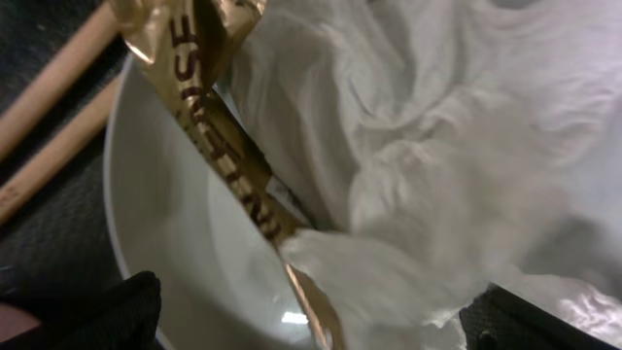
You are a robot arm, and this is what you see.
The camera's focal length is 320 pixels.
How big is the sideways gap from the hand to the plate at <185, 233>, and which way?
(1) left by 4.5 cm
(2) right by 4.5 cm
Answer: 1
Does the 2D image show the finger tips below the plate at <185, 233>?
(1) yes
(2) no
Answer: 1
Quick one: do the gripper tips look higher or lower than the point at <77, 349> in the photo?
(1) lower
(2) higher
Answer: 2
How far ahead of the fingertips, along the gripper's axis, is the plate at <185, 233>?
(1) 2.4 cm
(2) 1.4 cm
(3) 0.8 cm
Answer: 1
